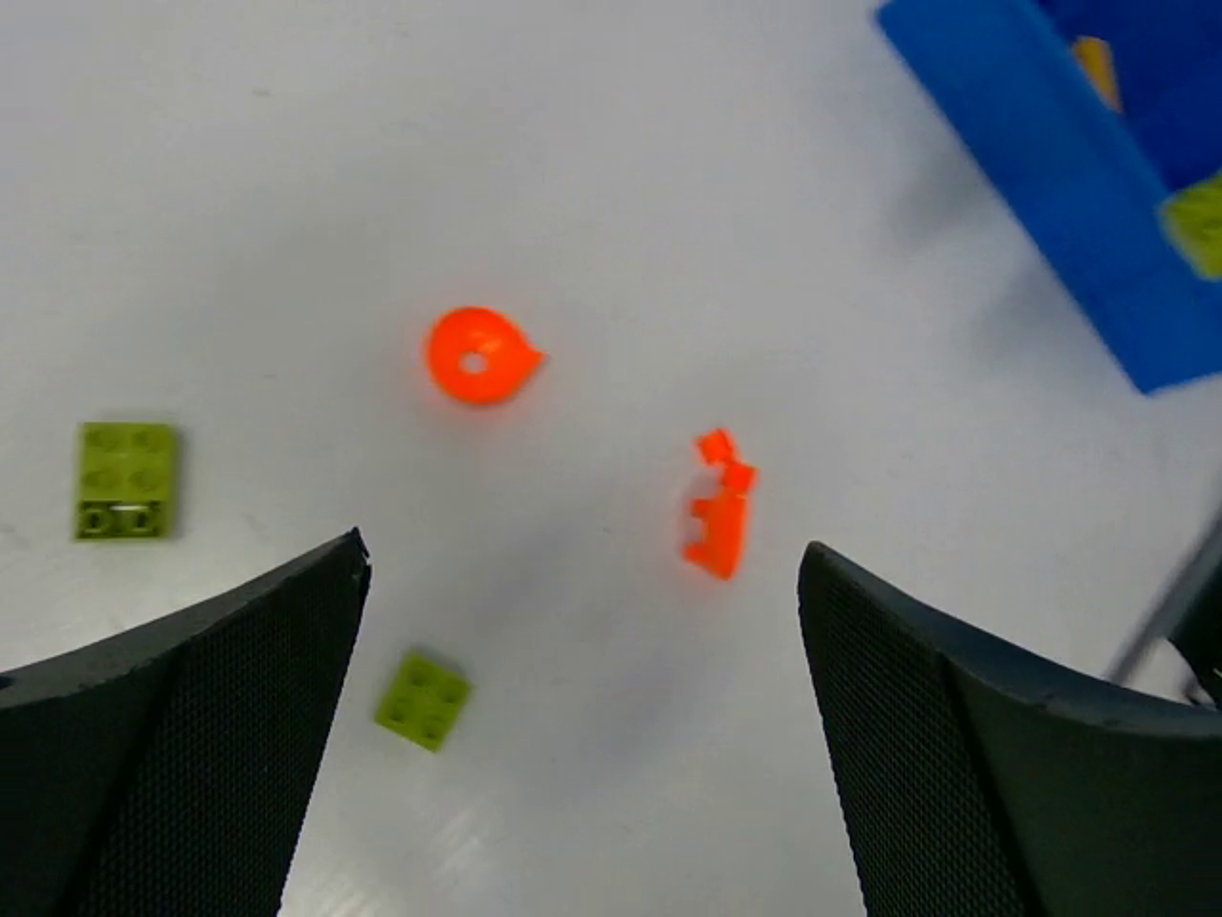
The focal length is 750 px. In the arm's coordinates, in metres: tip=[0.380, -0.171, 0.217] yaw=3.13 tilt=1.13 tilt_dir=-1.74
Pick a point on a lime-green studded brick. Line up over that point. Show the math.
Lime-green studded brick: pixel (128, 459)
Where the gripper would land: (454, 594)
Offset right in the picture ≈ -0.134 m
Offset up in the picture ≈ 0.047 m
Picture right, in the arm's axes = (cos(yaw), sin(yaw)) = (cos(3.13), sin(3.13)) = (-1.000, 0.012)
Picture up, in the arm's axes = (-sin(yaw), cos(yaw)) = (-0.012, -1.000)
Move = offset right × picture right + offset up × picture up = -0.134 × (-1.000, 0.012) + 0.047 × (-0.012, -1.000) = (0.133, -0.049) m
Goal = tip + move = (0.380, -0.171) + (0.133, -0.049) = (0.513, -0.220) m
Length of the move = √(0.133² + (-0.049)²) = 0.142 m
Already lined up (within 0.02 m)? 0.142 ≥ 0.02, so no
